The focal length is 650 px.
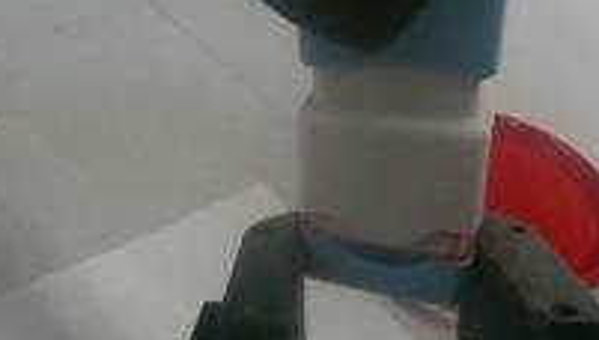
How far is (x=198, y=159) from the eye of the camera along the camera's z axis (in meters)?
0.200

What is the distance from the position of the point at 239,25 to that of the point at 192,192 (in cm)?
9.4

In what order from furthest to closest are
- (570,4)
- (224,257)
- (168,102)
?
(570,4) → (168,102) → (224,257)

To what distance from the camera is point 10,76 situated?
217 mm

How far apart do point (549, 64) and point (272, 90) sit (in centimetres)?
12.2

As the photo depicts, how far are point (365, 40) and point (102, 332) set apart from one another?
0.357 feet

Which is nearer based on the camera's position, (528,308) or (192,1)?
(528,308)

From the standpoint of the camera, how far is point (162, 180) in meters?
0.191

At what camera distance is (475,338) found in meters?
0.087

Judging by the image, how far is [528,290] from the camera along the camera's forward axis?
74 millimetres

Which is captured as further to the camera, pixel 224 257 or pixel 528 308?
pixel 224 257

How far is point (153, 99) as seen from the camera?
0.218 meters

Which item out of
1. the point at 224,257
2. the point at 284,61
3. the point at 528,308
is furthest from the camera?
the point at 284,61

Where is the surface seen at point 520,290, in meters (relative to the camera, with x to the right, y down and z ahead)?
(0.026, 0.014, 0.074)

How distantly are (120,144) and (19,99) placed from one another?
0.037 m

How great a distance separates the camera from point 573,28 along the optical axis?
0.979 feet

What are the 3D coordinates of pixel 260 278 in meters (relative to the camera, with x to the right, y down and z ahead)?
(-0.005, 0.013, 0.079)

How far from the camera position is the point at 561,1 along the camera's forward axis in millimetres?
317

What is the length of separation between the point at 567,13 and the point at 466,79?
0.265 m

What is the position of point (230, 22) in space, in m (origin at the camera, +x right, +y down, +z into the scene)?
(-0.026, -0.057, 0.260)

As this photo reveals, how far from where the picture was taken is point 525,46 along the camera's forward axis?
0.280 meters

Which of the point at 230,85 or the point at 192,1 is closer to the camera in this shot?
the point at 230,85

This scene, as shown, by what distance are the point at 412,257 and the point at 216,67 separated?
0.163m
